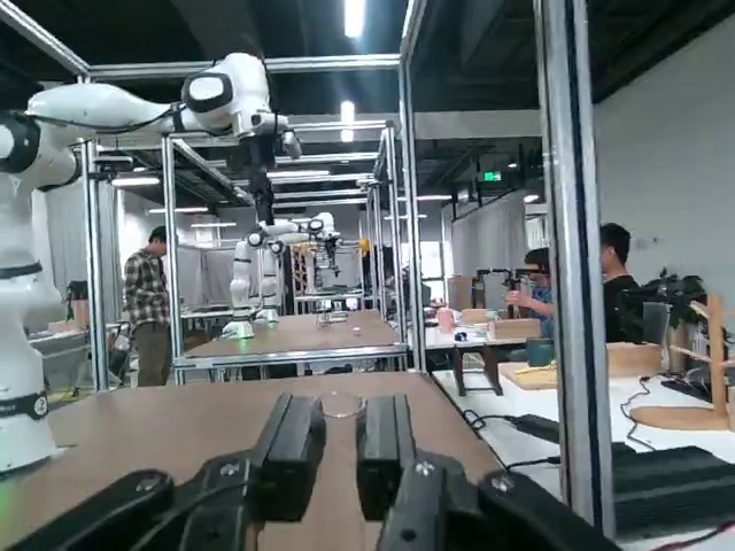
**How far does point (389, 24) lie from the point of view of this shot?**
3.73m

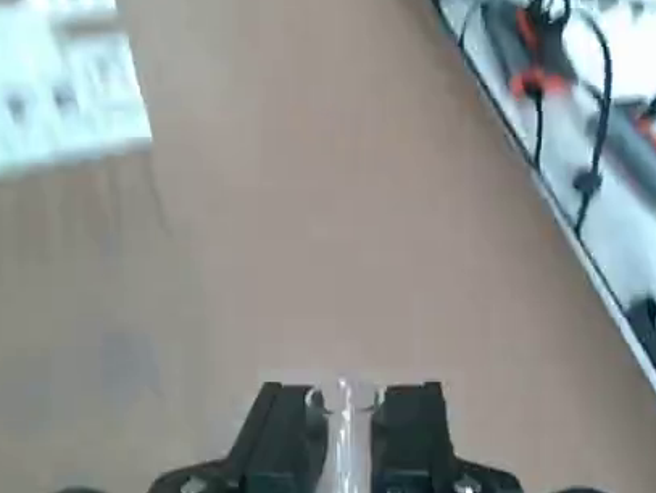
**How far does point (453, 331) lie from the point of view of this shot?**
0.40m

